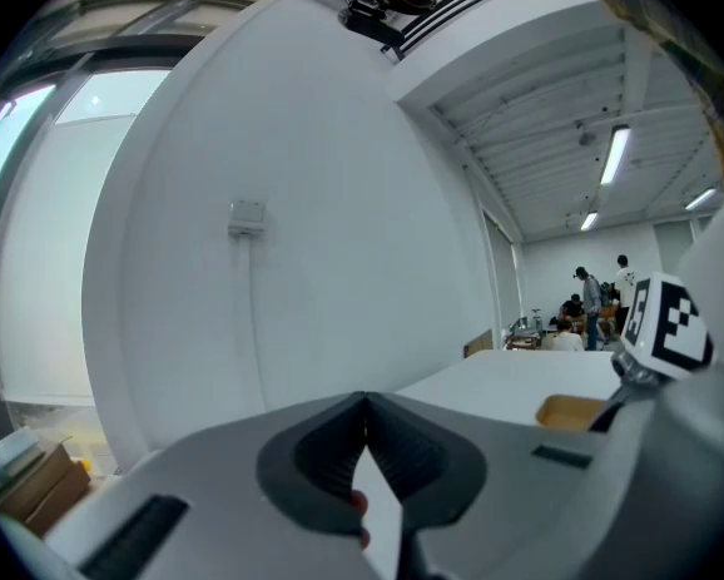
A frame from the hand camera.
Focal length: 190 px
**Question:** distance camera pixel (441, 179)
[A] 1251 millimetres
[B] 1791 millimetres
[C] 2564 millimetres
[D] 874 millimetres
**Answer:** A

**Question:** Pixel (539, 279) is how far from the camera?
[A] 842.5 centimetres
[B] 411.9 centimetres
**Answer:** B

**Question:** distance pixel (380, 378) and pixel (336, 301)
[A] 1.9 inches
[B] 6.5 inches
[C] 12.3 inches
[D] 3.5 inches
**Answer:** C

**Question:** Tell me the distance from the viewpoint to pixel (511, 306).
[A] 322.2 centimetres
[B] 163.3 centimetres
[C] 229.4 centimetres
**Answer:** A

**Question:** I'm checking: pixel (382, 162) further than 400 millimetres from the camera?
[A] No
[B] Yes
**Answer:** B

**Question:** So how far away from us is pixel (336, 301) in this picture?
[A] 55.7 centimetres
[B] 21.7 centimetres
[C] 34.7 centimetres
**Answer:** A

